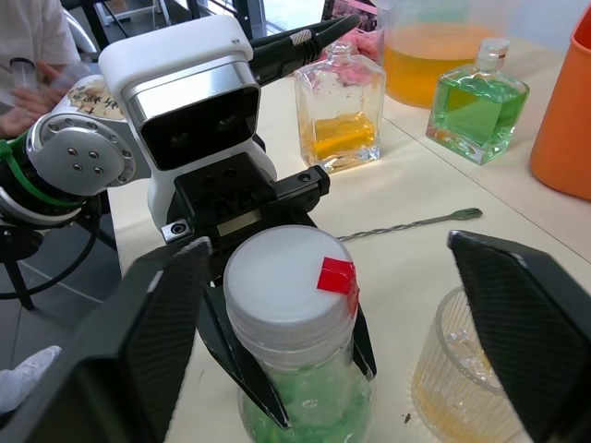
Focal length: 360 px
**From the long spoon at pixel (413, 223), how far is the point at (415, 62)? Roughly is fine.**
That's roughly 0.27 m.

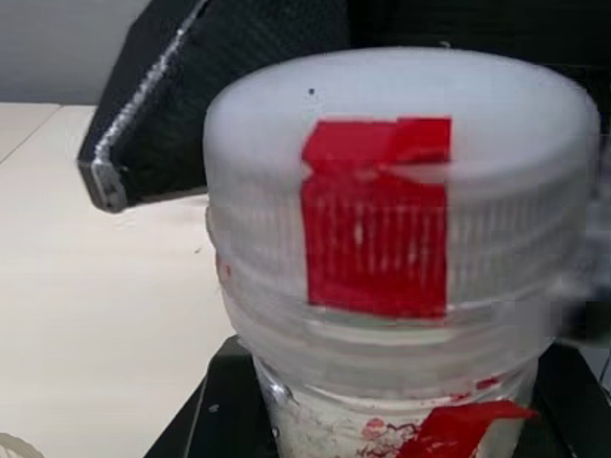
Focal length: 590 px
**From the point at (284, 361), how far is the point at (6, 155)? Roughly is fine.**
That's roughly 0.53 m.

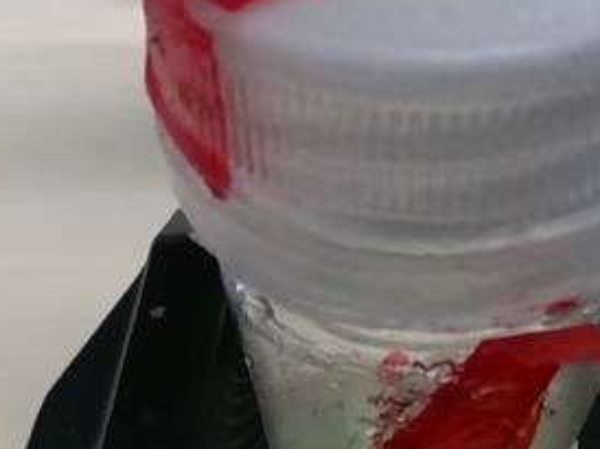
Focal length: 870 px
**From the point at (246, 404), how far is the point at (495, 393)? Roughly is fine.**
That's roughly 0.02 m.

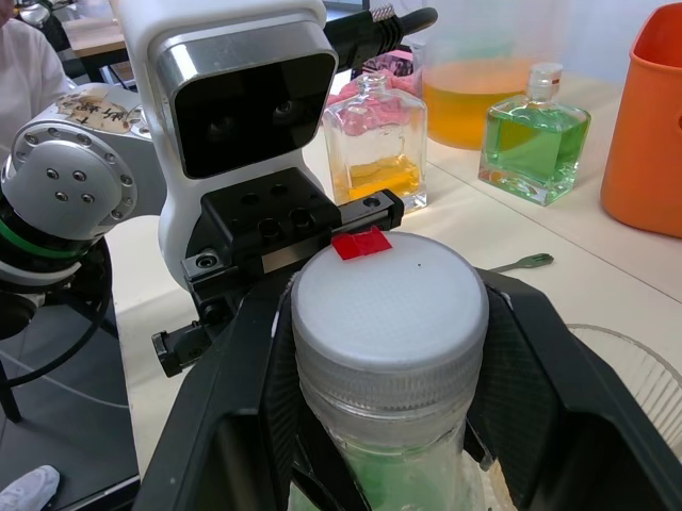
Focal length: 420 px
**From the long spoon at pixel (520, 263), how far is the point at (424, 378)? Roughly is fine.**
That's roughly 0.33 m.

